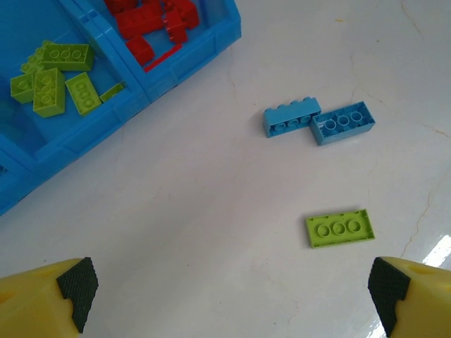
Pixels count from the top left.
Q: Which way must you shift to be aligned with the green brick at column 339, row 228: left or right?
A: Right.
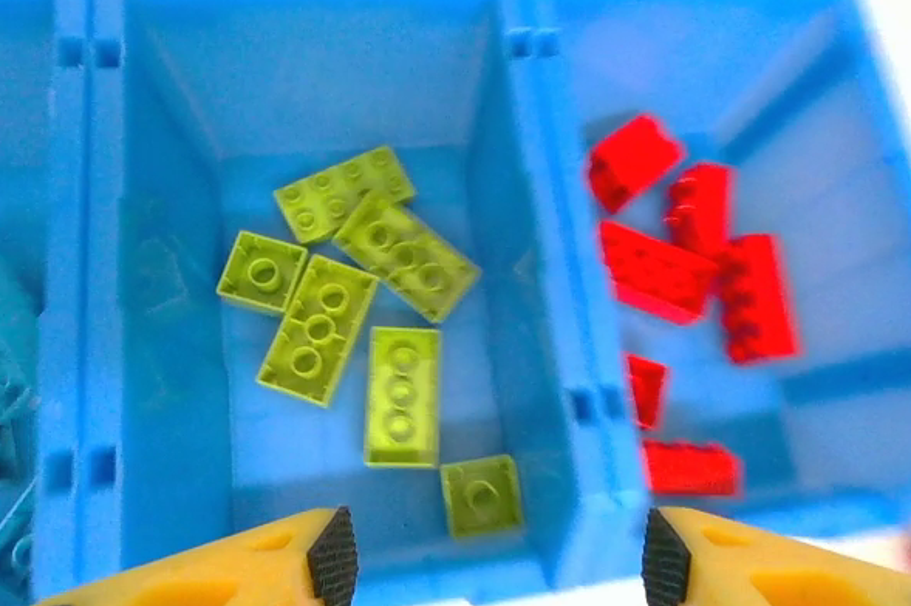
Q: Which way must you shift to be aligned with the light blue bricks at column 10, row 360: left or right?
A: Left.
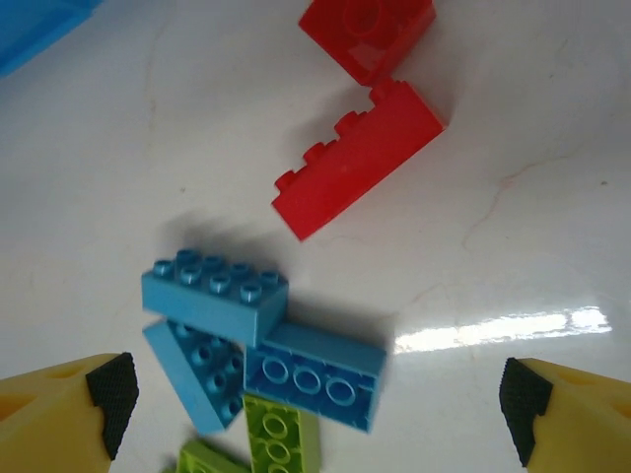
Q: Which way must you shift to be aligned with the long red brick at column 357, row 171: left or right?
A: Right.
